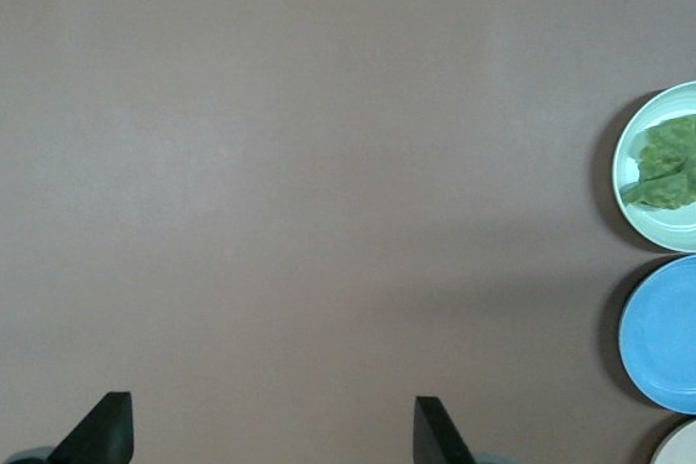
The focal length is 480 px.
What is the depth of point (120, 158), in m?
0.600
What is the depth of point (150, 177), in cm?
60.0
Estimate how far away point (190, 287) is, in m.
0.609
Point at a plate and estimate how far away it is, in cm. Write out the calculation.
Position in the image: (659, 316)
Endpoints: (657, 270), (657, 402)
Size in pixels = 402 − 270 = 132 px
Physical size ≈ 16.6 cm
Distance = focal length × physical size ÷ size in pixels = 480 × 16.6 ÷ 132 = 60.4 cm
